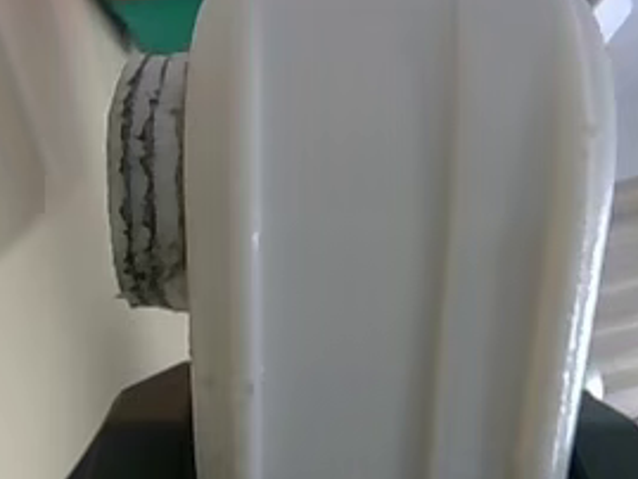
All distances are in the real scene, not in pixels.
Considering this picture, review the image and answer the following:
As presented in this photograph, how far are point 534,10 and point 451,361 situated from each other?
24 mm

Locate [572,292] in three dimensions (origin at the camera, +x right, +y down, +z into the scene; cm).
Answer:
(1.7, 0.4, 6.3)

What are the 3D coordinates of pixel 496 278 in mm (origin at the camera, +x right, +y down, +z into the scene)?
(12, 3, 63)

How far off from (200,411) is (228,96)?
2.2 centimetres

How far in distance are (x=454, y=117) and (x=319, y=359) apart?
0.02 meters

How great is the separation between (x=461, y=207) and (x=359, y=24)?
14 mm

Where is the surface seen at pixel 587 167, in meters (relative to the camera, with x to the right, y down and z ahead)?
(0.018, -0.005, 0.063)

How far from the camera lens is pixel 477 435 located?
0.06 m

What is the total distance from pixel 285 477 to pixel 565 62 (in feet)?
0.11

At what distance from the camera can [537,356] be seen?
62 millimetres

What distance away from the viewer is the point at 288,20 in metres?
0.07

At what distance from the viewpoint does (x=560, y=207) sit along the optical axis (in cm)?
6.3

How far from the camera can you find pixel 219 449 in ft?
0.21

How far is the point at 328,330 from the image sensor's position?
63 millimetres

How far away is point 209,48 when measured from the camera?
0.07 metres

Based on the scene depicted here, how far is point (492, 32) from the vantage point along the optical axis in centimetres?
6.5

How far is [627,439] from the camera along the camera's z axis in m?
0.07

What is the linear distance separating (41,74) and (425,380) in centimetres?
20.8
